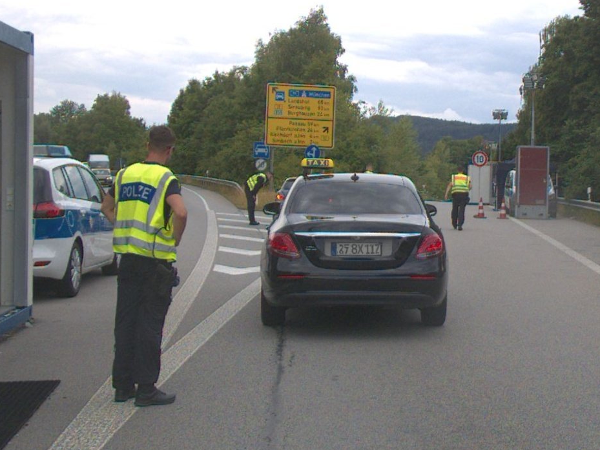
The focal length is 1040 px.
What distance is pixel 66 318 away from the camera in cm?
1128

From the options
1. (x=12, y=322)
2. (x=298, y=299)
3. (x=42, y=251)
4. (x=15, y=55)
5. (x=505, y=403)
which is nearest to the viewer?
(x=505, y=403)

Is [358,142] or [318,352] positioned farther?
[358,142]

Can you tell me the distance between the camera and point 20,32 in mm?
10680

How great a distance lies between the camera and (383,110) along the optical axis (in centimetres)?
6986

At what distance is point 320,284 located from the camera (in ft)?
30.5

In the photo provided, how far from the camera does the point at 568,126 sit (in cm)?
5510

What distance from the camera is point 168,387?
725 cm

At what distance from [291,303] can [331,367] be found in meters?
1.25

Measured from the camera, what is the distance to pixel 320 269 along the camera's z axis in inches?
370

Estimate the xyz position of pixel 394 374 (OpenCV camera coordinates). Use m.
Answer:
(0.72, 1.08, 7.95)

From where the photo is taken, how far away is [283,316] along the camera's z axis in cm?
1019

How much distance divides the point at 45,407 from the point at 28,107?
4493mm

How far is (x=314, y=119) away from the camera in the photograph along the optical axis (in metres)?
50.6

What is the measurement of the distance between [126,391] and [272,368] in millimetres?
1473

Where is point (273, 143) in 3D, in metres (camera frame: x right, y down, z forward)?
(-1.24, -3.77, 50.66)

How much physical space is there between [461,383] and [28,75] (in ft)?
18.2

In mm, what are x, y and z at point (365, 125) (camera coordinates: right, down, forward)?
(3918, -5692, 62509)

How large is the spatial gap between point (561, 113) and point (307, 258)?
51.3 meters

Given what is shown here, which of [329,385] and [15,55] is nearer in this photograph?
[329,385]

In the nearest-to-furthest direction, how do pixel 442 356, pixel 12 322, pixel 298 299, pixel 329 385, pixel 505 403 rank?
pixel 505 403, pixel 329 385, pixel 442 356, pixel 298 299, pixel 12 322

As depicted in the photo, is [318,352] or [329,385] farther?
[318,352]

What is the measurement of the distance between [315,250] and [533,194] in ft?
102
